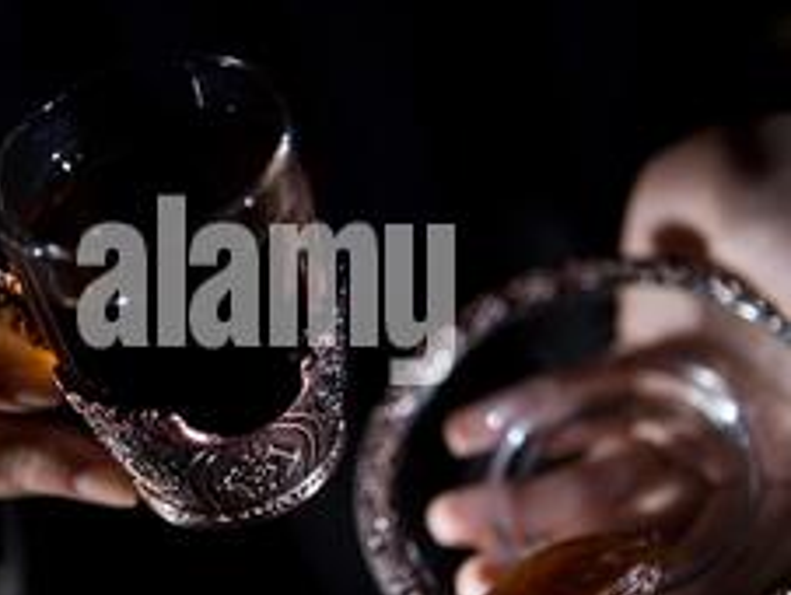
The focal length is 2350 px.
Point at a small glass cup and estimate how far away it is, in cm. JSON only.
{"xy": [173, 379], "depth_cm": 45.8}
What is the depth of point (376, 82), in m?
0.56
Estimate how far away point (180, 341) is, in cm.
45.2
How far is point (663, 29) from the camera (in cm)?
58.0
